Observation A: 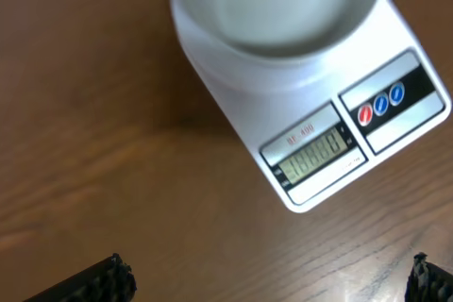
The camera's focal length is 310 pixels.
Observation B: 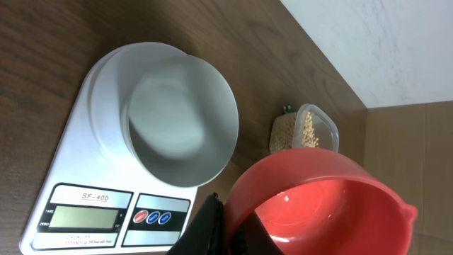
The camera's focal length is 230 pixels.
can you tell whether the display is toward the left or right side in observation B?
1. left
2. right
1

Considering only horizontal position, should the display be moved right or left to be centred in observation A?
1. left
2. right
1

